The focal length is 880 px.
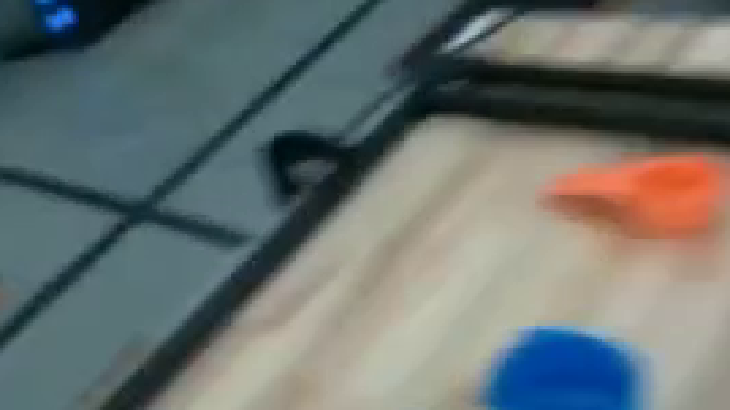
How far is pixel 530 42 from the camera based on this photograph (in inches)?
36.77

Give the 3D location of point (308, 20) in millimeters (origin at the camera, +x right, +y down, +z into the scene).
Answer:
(-221, -667, 3311)

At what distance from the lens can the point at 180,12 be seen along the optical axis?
3709 mm

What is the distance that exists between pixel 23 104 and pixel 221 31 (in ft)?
2.725

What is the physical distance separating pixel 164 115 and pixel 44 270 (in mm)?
805

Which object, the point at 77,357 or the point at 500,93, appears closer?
the point at 500,93

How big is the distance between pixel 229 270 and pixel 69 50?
326.3 centimetres

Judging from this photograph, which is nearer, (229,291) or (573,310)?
(573,310)

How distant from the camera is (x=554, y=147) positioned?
2.578ft

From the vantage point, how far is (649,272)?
2.106 ft

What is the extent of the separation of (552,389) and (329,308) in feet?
0.653

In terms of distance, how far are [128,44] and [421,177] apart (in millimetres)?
3025

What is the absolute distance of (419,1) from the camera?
320.9 centimetres

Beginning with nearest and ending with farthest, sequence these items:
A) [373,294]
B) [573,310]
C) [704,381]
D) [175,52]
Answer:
[704,381]
[573,310]
[373,294]
[175,52]

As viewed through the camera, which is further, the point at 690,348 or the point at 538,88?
the point at 538,88

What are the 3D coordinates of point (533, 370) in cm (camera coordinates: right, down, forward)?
(9.7, 9.9, 53.9)

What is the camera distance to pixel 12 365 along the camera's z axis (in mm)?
2074

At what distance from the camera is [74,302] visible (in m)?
2.241

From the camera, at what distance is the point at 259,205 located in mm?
2452

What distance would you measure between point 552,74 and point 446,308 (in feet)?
0.973

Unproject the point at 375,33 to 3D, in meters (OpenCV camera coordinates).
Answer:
(0.020, -0.569, 3.096)

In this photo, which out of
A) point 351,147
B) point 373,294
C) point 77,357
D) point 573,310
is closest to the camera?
point 573,310

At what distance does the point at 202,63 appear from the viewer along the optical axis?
323.7cm
